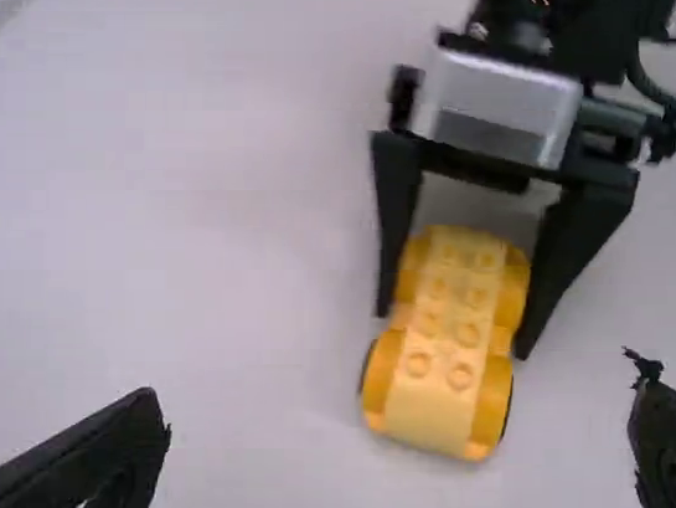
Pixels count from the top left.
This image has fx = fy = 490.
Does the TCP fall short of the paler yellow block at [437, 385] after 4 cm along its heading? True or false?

true

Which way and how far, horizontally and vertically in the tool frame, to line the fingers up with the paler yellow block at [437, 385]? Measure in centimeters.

Go 1.7 cm right and 6.7 cm down.

